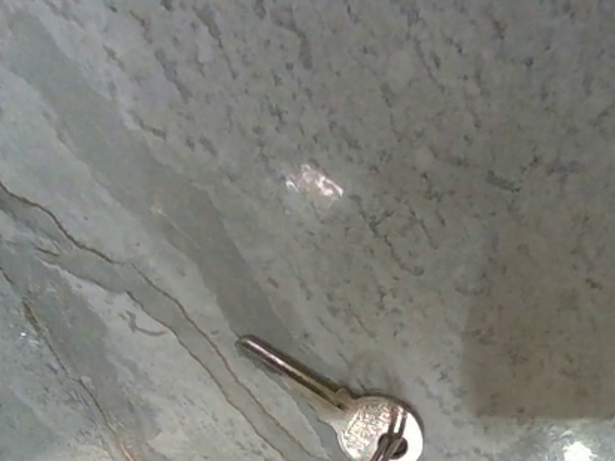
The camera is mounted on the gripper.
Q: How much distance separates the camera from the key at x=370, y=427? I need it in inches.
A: 4.2 inches.
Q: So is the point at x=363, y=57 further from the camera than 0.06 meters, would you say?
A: Yes.
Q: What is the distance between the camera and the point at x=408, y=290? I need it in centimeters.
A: About 9.6 centimeters.
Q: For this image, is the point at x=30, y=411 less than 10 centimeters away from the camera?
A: No.
